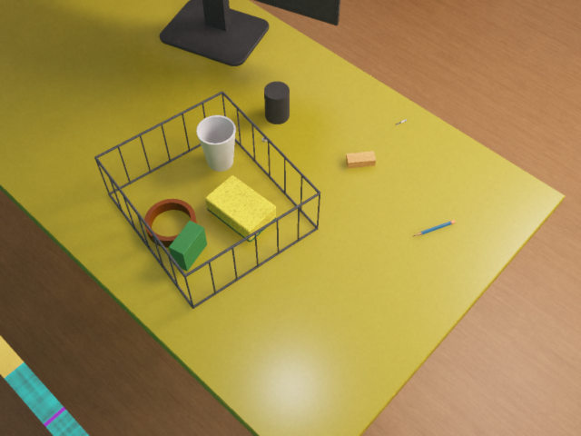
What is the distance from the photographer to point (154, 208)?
48.35 inches

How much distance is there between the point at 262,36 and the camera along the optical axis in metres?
1.529

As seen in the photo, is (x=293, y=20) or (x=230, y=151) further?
(x=293, y=20)

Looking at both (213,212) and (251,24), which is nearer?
(213,212)

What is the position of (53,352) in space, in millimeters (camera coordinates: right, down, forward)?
(-658, 374, 1818)

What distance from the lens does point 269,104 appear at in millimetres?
1337

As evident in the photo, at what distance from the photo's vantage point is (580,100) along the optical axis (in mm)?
2370

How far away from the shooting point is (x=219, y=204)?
121.5cm

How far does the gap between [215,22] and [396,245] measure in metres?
0.698

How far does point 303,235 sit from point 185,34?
612mm

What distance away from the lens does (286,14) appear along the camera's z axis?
263.5 centimetres

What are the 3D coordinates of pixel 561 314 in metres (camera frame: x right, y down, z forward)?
(0.780, 0.278, 1.889)

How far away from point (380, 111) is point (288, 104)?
0.205 m

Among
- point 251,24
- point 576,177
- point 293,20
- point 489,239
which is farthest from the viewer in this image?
point 293,20

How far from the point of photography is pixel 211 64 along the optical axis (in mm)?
1481

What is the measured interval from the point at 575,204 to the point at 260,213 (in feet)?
4.350

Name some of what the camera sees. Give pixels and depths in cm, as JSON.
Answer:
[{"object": "cup", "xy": [217, 133], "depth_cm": 129.7}, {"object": "box", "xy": [188, 245], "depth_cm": 114.1}]

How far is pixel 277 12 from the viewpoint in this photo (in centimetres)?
264.1
